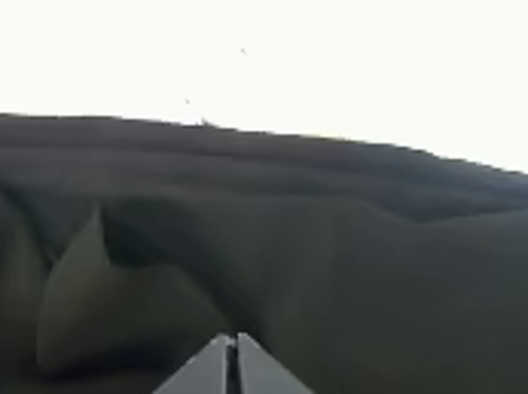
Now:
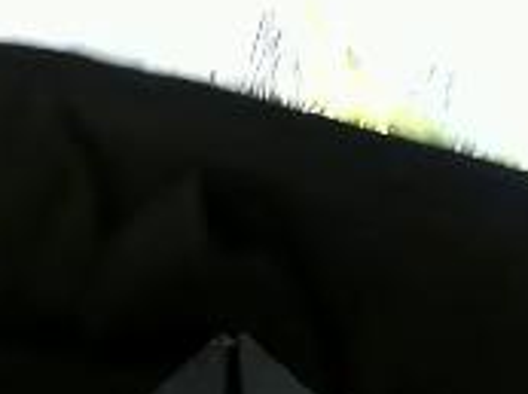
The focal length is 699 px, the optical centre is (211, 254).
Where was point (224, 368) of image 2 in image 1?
on the gripper
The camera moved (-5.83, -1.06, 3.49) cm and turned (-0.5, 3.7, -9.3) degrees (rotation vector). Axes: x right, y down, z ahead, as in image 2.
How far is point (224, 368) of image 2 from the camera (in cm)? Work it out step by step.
Same point in image 1: it moves with the camera, so can't triangulate
Estimated depth ≈ 14.5 cm
